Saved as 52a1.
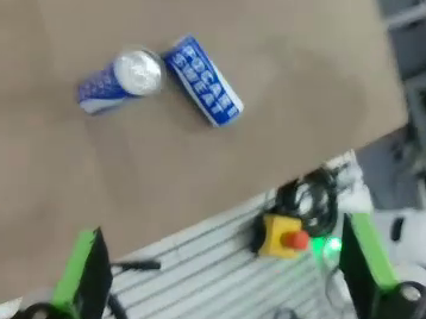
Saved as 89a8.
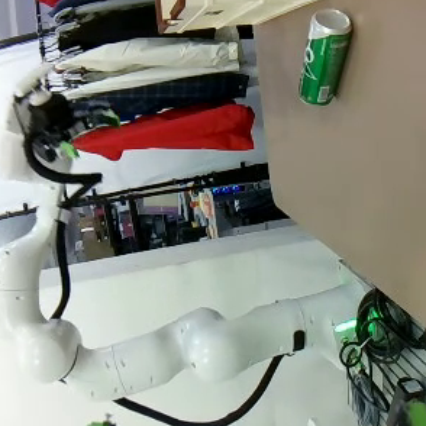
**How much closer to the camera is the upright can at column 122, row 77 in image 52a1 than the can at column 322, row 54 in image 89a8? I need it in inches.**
8.3 inches

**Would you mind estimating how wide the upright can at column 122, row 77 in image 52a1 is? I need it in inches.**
around 1.6 inches

